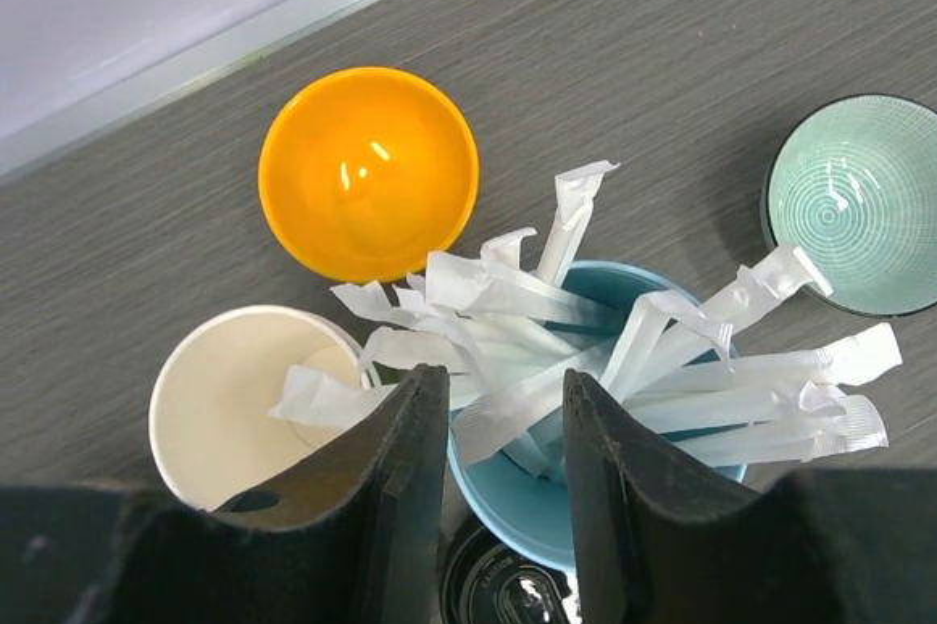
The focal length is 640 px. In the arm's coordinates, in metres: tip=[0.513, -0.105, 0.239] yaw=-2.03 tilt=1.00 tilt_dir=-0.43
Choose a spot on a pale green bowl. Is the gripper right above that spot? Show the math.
Pale green bowl: pixel (876, 186)
Going straight down, the gripper lands at: (510, 378)
Offset right in the image: about 0.194 m
Offset up in the image: about 0.102 m
Image right, in the arm's axes = (cos(yaw), sin(yaw)) = (cos(-2.03), sin(-2.03)) = (-0.443, -0.896)
Image up, in the arm's axes = (-sin(yaw), cos(yaw)) = (0.896, -0.443)
Move = offset right * image right + offset up * image up = 0.194 * (-0.443, -0.896) + 0.102 * (0.896, -0.443) = (0.005, -0.219) m
Target = tip + move = (0.513, -0.105) + (0.005, -0.219) = (0.518, -0.324) m
Length of the move = sqrt(0.005^2 + (-0.219)^2) = 0.219 m
Lined up (within 0.02 m)? 0.219 >= 0.02, so no
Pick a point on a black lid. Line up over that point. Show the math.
Black lid: pixel (510, 611)
Going straight down, the gripper lands at: (510, 378)
Offset right in the image: about -0.006 m
Offset up in the image: about -0.117 m
Image right, in the arm's axes = (cos(yaw), sin(yaw)) = (cos(-2.03), sin(-2.03)) = (-0.443, -0.896)
Image up, in the arm's axes = (-sin(yaw), cos(yaw)) = (0.896, -0.443)
Move = offset right * image right + offset up * image up = -0.006 * (-0.443, -0.896) + (-0.117) * (0.896, -0.443) = (-0.102, 0.057) m
Target = tip + move = (0.513, -0.105) + (-0.102, 0.057) = (0.411, -0.048) m
Length of the move = sqrt((-0.102)^2 + 0.057^2) = 0.117 m
Lined up already (within 0.02 m)? 0.117 >= 0.02, so no
